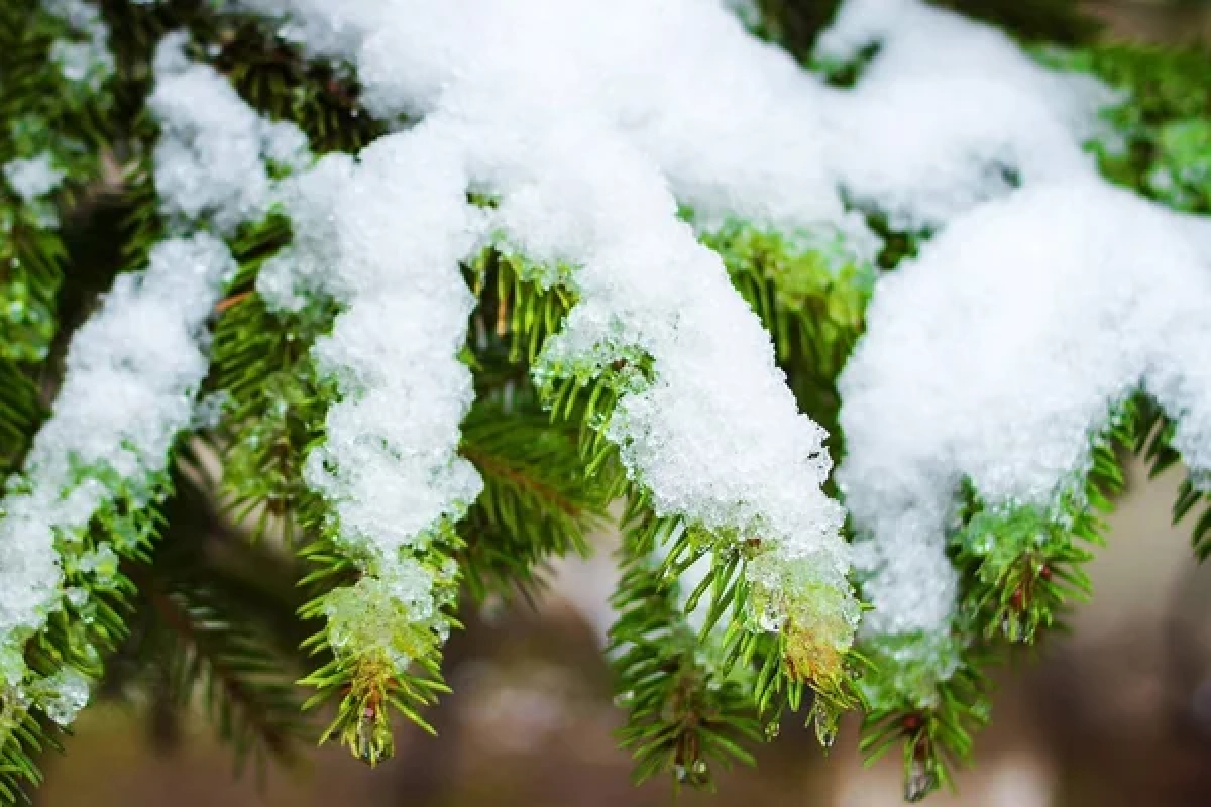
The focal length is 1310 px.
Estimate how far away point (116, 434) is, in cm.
38.4
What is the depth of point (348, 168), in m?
0.39
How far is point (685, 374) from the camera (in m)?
0.35
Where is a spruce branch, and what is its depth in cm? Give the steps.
Pixel: (523, 499)
Edge pixels: (519, 590), (531, 404)
Span in the image = √((531 − 519)² + (590 − 404)²) = 186 px
Physical span ≈ 5.8 cm
Distance = focal length × physical span ÷ span in the image = 1310 × 5.8 ÷ 186 = 40.8 cm
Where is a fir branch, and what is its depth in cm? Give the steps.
Pixel: (673, 682)
Edge pixels: (632, 519), (709, 787)
Span in the image = √((709 − 632)² + (787 − 519)²) = 279 px
Physical span ≈ 8.2 cm
Distance = focal length × physical span ÷ span in the image = 1310 × 8.2 ÷ 279 = 38.5 cm
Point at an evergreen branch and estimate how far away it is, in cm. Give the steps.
Pixel: (265, 390)
Edge pixels: (261, 224), (265, 527)
Span in the image = √((265 − 261)² + (527 − 224)²) = 303 px
Physical span ≈ 9.1 cm
Distance = focal length × physical span ÷ span in the image = 1310 × 9.1 ÷ 303 = 39.3 cm
